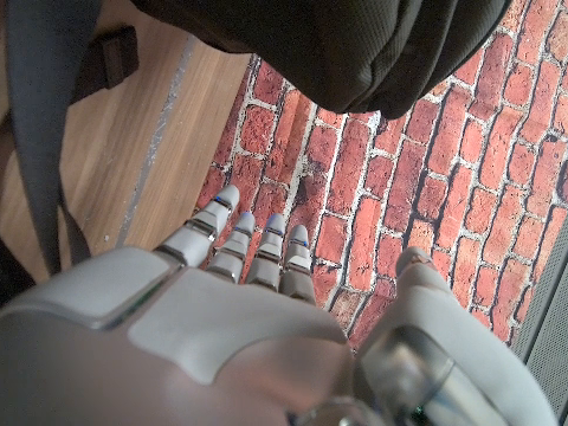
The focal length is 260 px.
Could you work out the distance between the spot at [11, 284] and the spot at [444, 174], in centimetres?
67.2 cm
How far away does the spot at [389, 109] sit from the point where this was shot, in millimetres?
162 mm
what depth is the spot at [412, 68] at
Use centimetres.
13.6 cm
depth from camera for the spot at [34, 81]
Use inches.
3.7 in
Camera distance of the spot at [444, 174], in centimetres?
57.7 cm
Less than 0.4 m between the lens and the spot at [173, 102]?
yes
